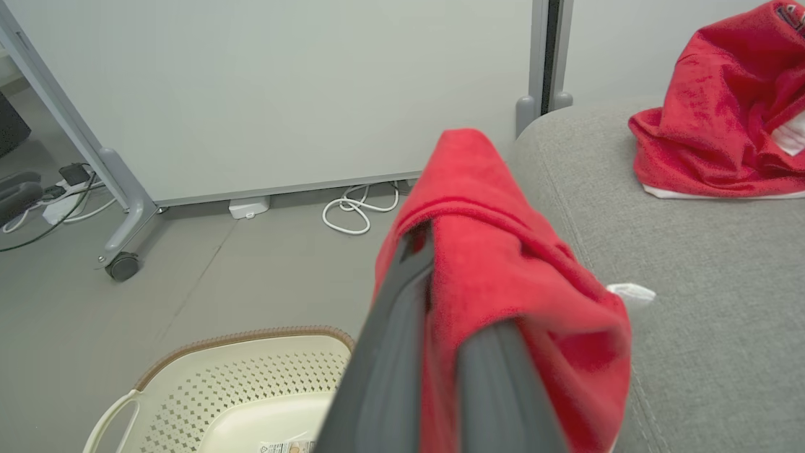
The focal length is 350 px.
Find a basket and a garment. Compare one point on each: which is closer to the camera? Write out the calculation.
Basket: at (232, 396), depth ~ 50.1 cm
Garment: at (745, 137), depth ~ 25.6 cm
Depths: 25.6 < 50.1
Answer: garment
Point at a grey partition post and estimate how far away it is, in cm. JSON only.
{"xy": [100, 155], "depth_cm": 76.4}
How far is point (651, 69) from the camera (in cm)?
70.7
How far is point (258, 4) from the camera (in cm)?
60.5
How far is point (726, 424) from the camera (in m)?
0.17
